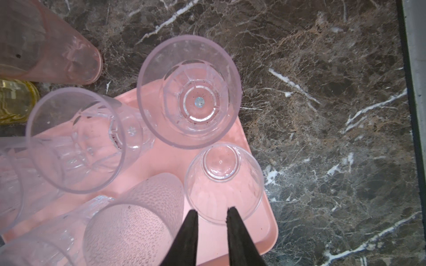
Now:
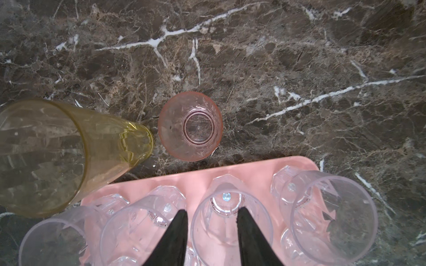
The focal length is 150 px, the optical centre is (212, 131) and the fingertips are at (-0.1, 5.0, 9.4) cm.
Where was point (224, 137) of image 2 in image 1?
[115, 67]
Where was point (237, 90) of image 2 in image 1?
[114, 6]
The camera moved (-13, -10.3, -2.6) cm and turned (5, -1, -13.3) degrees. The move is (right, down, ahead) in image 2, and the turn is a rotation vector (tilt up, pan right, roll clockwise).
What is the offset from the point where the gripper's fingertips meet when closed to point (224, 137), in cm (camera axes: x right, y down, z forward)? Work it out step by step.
In image 1: (115, 67)
Lens distortion: small
Without the rotation = (115, 67) rotated by (-5, 1, 13.3) degrees = (137, 63)
Disparity in x = 137 - 224 = -87 px
Pixels from centre = 137 - 212 = -75 px
Depth = (focal length * move right - pixels from centre * move ahead) / disparity = (150 * (-13) - (-75) * (-2.6)) / (-87) = (-1950 - 195) / (-87) = -2145 / (-87) = 24.7 cm
Right of the camera = (x - centre x) * depth / focal length = (224 - 212) * 24.7 / 150 = 2.0 cm
Down from the camera = (y - centre y) * depth / focal length = (137 - 131) * 24.7 / 150 = 1.0 cm
Offset = (right, down, depth) - fingertips = (2.0, 1.0, 24.7) - (-0.1, 5.0, 9.4) = (2.1, -4.0, 15.3) cm
Between the fingers? no
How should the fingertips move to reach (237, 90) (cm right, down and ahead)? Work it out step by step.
In image 1: (114, 6)
Lens distortion: small
Without the rotation = (114, 6) rotated by (-5, 1, 13.3) degrees = (152, 11)
Disparity in x = 152 - 237 = -85 px
Pixels from centre = 152 - 212 = -60 px
Depth = (focal length * move right - pixels from centre * move ahead) / disparity = (150 * (-13) - (-60) * (-2.6)) / (-85) = (-1950 - 156) / (-85) = -2106 / (-85) = 24.8 cm
Right of the camera ~ 4.0 cm
Down from the camera ~ -6.4 cm
Offset = (right, down, depth) - fingertips = (4.0, -6.4, 24.8) - (-0.1, 5.0, 9.4) = (4.1, -11.4, 15.4) cm
Between the fingers? no
